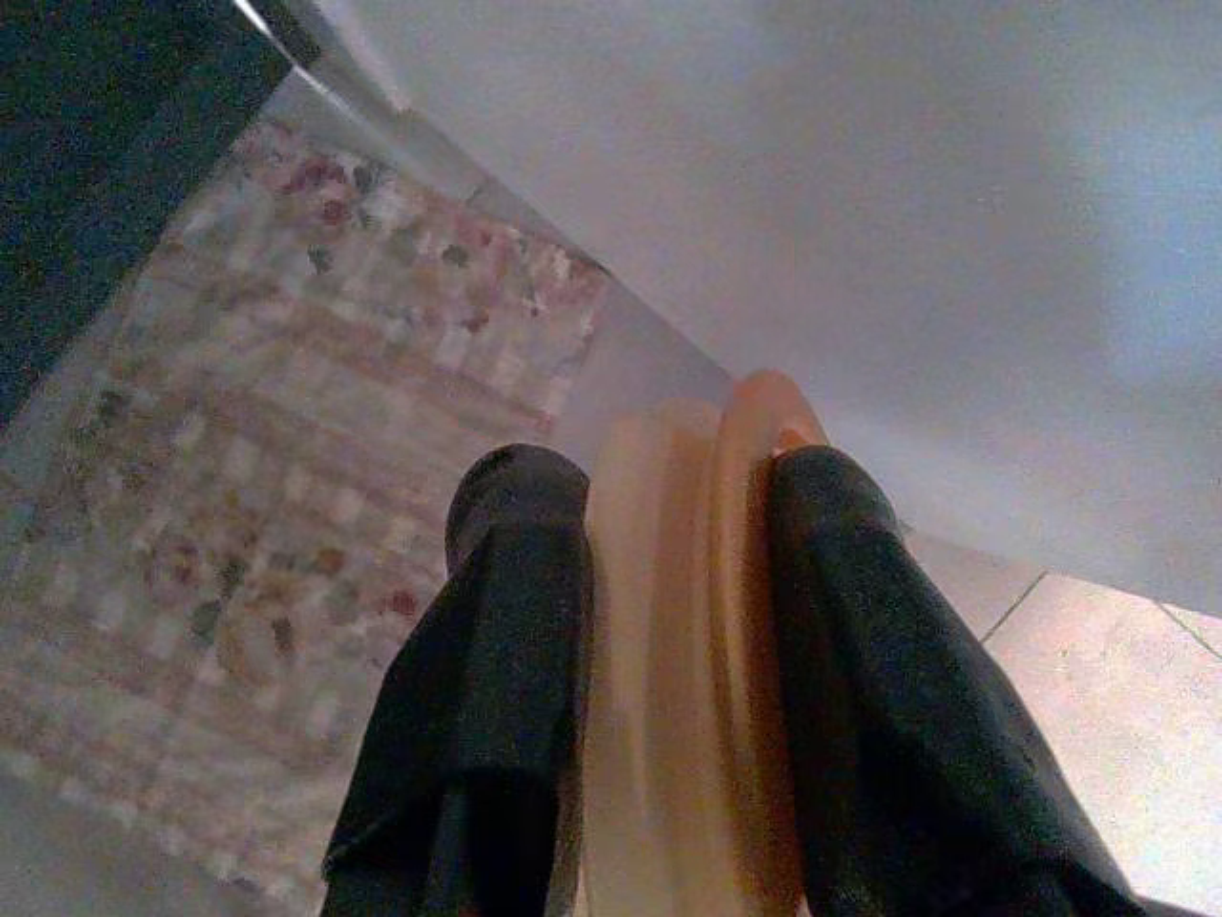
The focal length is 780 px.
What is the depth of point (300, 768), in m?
0.699
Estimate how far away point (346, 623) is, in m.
0.695
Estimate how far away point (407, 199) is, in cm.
69.2
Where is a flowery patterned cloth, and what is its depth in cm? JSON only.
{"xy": [337, 335], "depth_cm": 69.5}
